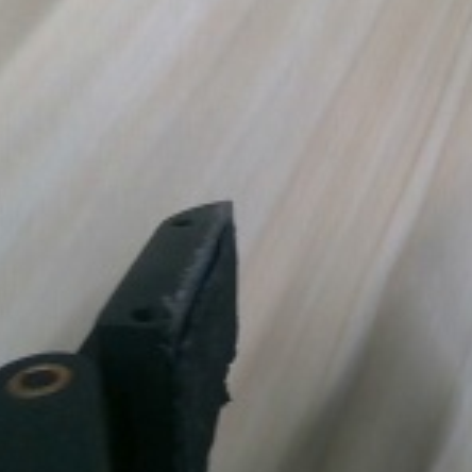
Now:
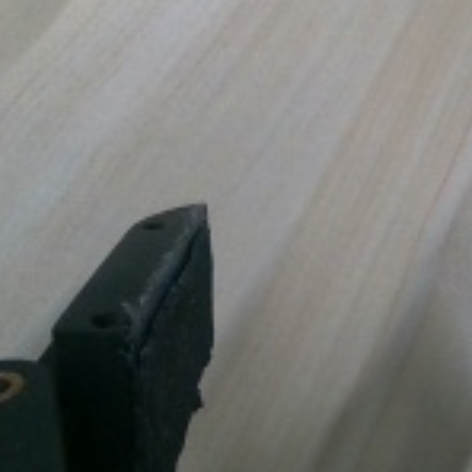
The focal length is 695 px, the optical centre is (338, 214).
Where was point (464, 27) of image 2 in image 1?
[405, 74]
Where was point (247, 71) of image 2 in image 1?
[187, 126]
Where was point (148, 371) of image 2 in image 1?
on the gripper
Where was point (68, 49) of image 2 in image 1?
[8, 108]
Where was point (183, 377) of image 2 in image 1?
on the gripper
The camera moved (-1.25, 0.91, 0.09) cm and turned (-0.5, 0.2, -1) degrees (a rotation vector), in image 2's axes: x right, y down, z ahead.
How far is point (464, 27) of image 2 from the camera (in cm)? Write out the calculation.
Same point in image 1: (405, 74)
Lens distortion: small
Without the rotation = (405, 74) rotated by (0.5, -0.2, 1) degrees = (405, 69)
Parallax in x = 405 − 464 = -59 px
Pixels from centre = 405 − 338 = 67 px
Depth = (focal length × move right − pixels from centre × move ahead) / parallax = (695 × (-1.25) − 67 × 0.09) / (-59) = (-868.75 − 6.03) / (-59) = -874.78 / (-59) = 14.8 cm
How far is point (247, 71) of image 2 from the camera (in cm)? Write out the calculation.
Same point in image 1: (187, 126)
Lens distortion: small
Without the rotation = (187, 126) rotated by (0.5, -0.2, 1) degrees = (186, 117)
Parallax in x = 186 − 247 = -61 px
Pixels from centre = 186 − 338 = -152 px
Depth = (focal length × move right − pixels from centre × move ahead) / parallax = (695 × (-1.25) − (-152) × 0.09) / (-61) = (-868.75 − (-13.68)) / (-61) = -855.07 / (-61) = 14.0 cm
